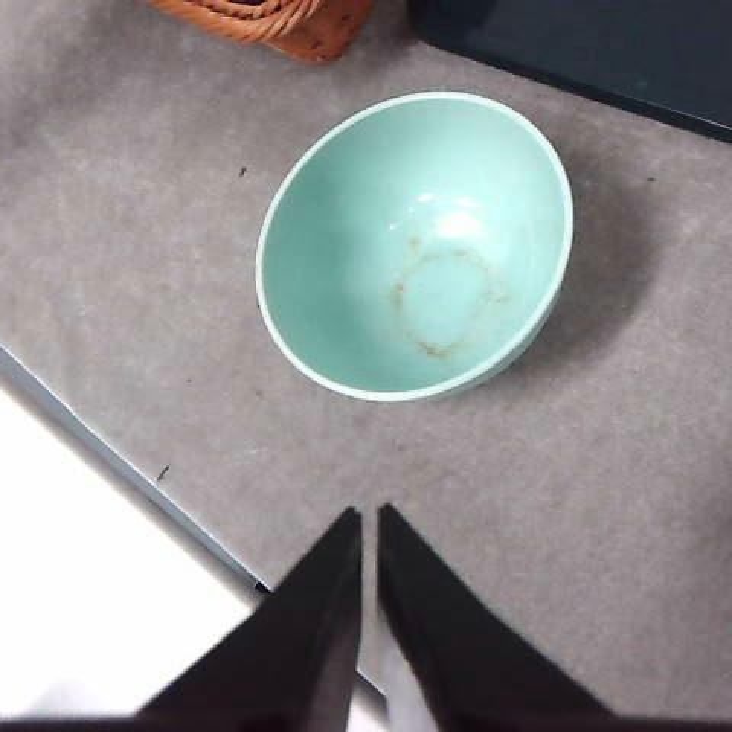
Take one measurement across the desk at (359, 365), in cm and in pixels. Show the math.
Physical size ≈ 24.3 cm
Endpoints: (288, 566), (467, 62)
Size in the image = √((467 − 288)² + (566 − 62)²) = 535 px
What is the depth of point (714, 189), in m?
0.266
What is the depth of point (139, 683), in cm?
30.0
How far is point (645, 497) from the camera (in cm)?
24.6
